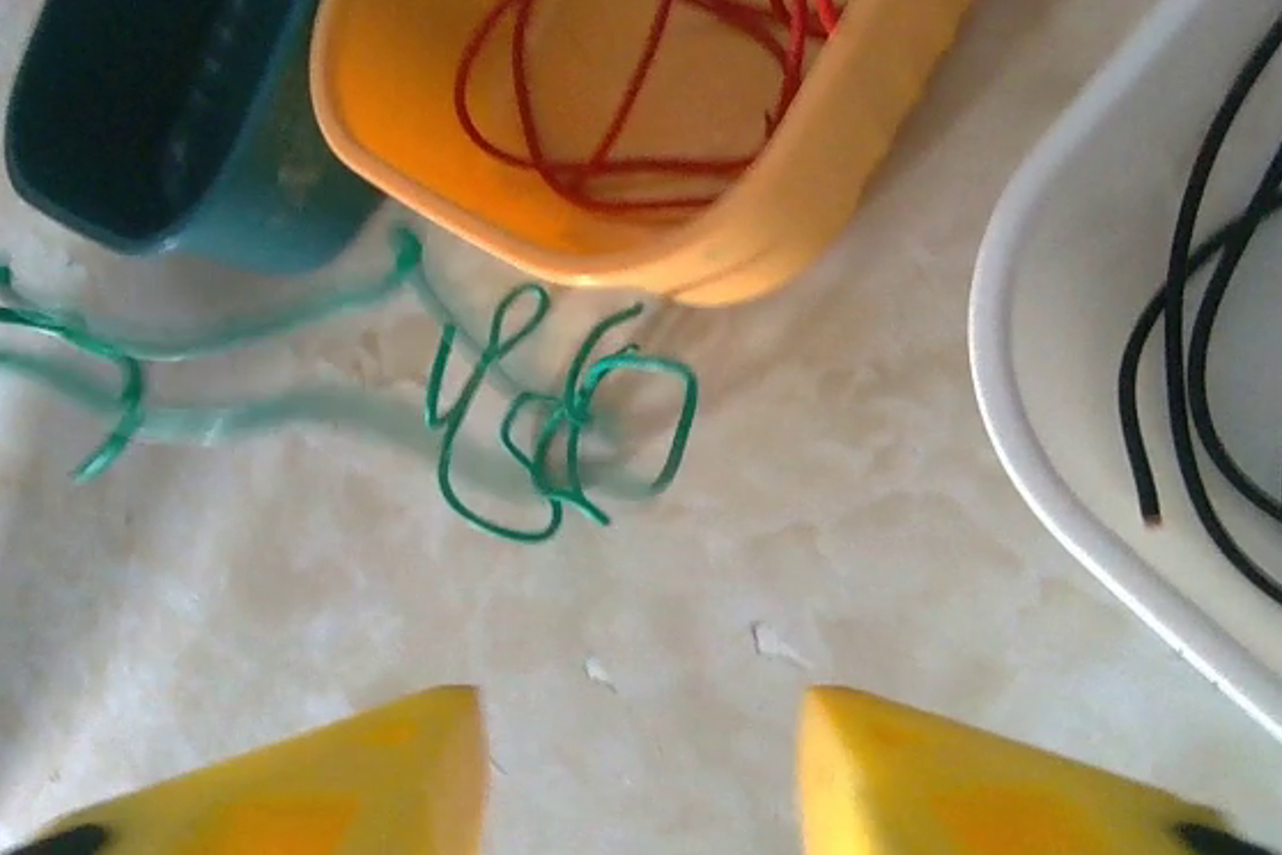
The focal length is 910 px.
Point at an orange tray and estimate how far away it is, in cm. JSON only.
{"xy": [660, 244], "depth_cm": 18.6}
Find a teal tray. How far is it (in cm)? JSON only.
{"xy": [155, 86], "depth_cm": 37.4}
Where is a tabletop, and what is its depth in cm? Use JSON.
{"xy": [887, 566], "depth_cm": 21.4}
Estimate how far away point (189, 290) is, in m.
0.38
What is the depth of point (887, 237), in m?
0.23
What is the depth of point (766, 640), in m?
0.23
